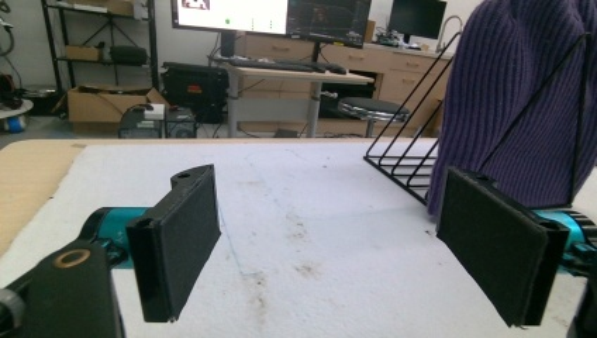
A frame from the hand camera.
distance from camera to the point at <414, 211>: 30.4 centimeters
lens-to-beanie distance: 26.4 centimeters
